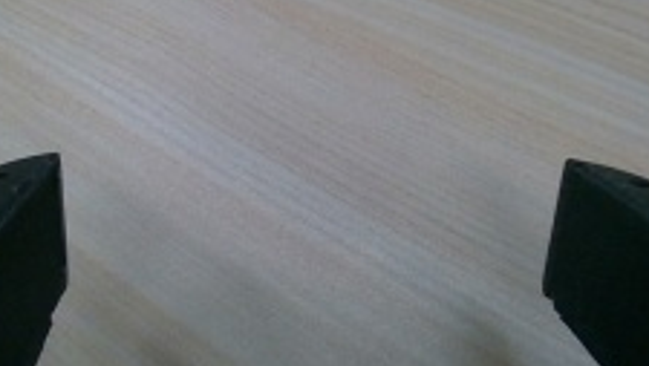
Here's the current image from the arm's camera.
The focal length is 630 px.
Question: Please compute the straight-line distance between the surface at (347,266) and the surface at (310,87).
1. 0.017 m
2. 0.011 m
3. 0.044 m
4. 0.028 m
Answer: 3

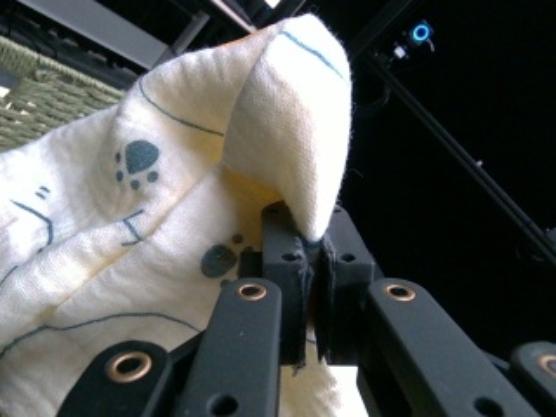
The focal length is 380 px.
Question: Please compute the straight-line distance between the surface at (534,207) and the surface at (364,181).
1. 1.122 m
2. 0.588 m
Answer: 2

